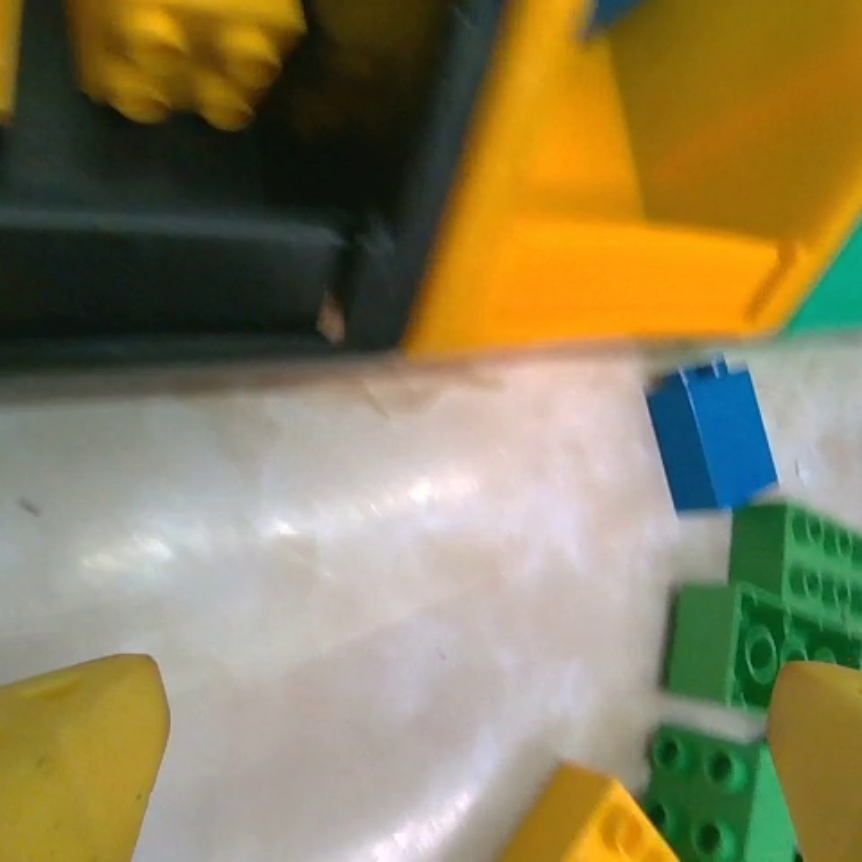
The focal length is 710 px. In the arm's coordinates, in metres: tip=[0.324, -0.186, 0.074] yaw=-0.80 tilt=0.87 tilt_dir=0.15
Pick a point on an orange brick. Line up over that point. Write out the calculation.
Orange brick: pixel (591, 821)
Where the gripper would land: (297, 658)
Error right in the image ≈ 0.062 m
Error up in the image ≈ -0.035 m
Image right, in the arm's axes = (cos(yaw), sin(yaw)) = (cos(-0.80), sin(-0.80)) = (0.697, -0.717)
Image up, in the arm's axes = (-sin(yaw), cos(yaw)) = (0.717, 0.697)
Move = error right * image right + error up * image up = 0.062 * (0.697, -0.717) + (-0.035) * (0.717, 0.697) = (0.018, -0.069) m
New position = tip + move = (0.324, -0.186) + (0.018, -0.069) = (0.342, -0.255) m
Distance to move = sqrt(0.018^2 + (-0.069)^2) = 0.071 m
Lined up before the move (within 0.02 m)? 0.071 >= 0.02, so no
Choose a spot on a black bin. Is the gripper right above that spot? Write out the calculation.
Black bin: pixel (115, 243)
Where the gripper would land: (297, 658)
Error right in the image ≈ -0.046 m
Error up in the image ≈ 0.059 m
Image right, in the arm's axes = (cos(yaw), sin(yaw)) = (cos(-0.80), sin(-0.80)) = (0.697, -0.717)
Image up, in the arm's axes = (-sin(yaw), cos(yaw)) = (0.717, 0.697)
Move = error right * image right + error up * image up = -0.046 * (0.697, -0.717) + 0.059 * (0.717, 0.697) = (0.010, 0.074) m
New position = tip + move = (0.324, -0.186) + (0.010, 0.074) = (0.334, -0.112) m
Distance to move = sqrt(0.010^2 + 0.074^2) = 0.075 m
Lined up (within 0.02 m)? 0.075 >= 0.02, so no
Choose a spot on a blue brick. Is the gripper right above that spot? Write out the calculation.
Blue brick: pixel (710, 435)
Where the gripper would land: (297, 658)
Error right in the image ≈ 0.113 m
Error up in the image ≈ 0.058 m
Image right, in the arm's axes = (cos(yaw), sin(yaw)) = (cos(-0.80), sin(-0.80)) = (0.697, -0.717)
Image up, in the arm's axes = (-sin(yaw), cos(yaw)) = (0.717, 0.697)
Move = error right * image right + error up * image up = 0.113 * (0.697, -0.717) + 0.058 * (0.717, 0.697) = (0.120, -0.041) m
New position = tip + move = (0.324, -0.186) + (0.120, -0.041) = (0.444, -0.227) m
Distance to move = sqrt(0.120^2 + (-0.041)^2) = 0.127 m
Lined up (within 0.02 m)? 0.127 >= 0.02, so no
